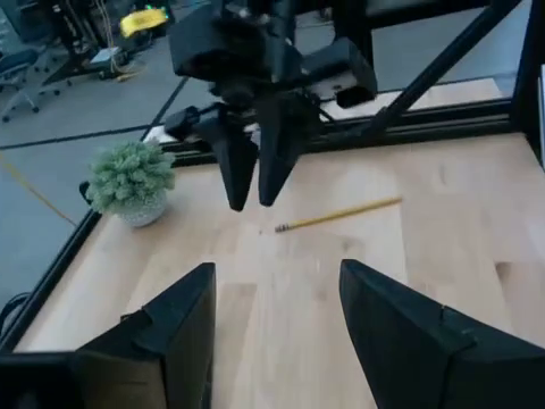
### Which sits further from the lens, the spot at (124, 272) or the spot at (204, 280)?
spot at (124, 272)

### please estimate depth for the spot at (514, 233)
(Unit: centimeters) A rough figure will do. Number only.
47

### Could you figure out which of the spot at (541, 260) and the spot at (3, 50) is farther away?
spot at (3, 50)

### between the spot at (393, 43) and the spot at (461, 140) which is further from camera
spot at (393, 43)

